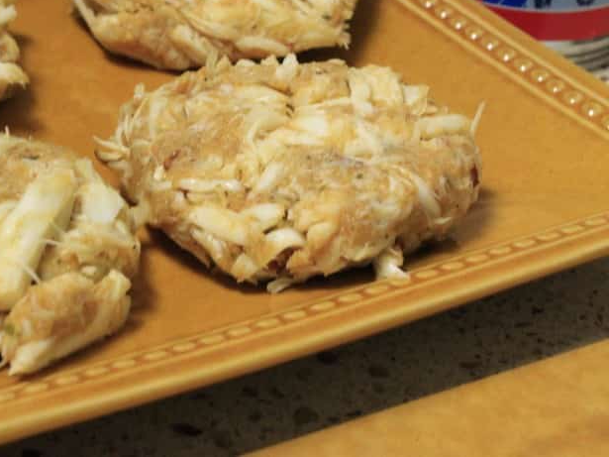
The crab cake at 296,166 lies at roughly 0.475 m from the camera.
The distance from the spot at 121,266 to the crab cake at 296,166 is 0.047 m.
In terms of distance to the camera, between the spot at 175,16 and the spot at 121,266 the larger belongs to the spot at 175,16.
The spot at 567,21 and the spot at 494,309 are 0.105 m apart.
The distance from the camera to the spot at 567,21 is 0.555 m.
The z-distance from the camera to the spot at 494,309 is 0.485 m.
